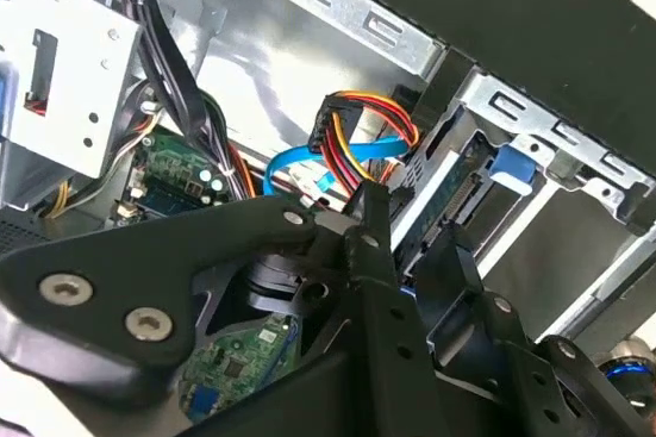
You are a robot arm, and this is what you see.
the blue plastic latch @ 512,170 depth from viewpoint - 18 centimeters
